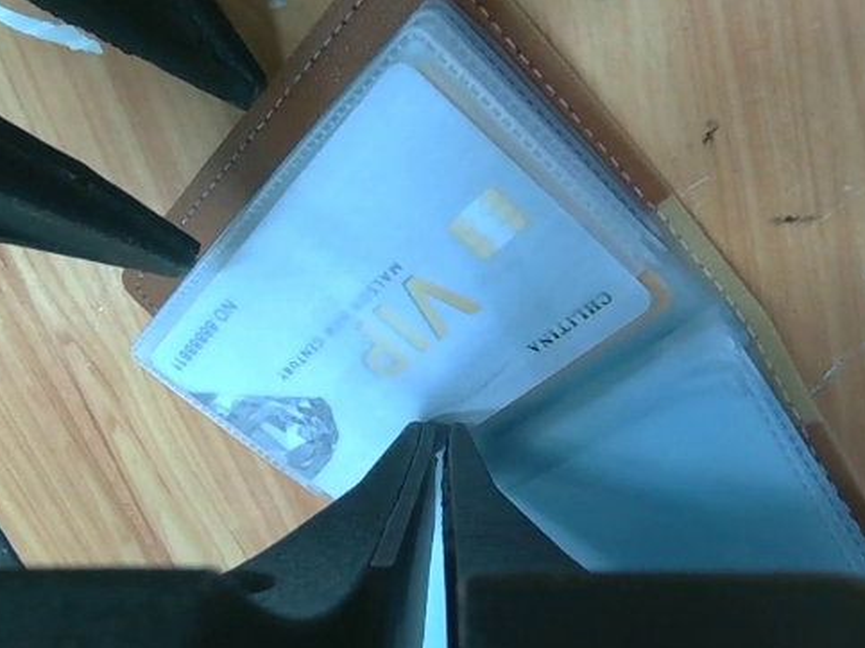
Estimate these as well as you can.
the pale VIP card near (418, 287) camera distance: 13.1 cm
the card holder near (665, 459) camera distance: 13.1 cm
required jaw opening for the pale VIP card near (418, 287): 5.2 cm
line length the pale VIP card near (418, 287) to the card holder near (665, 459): 5.1 cm
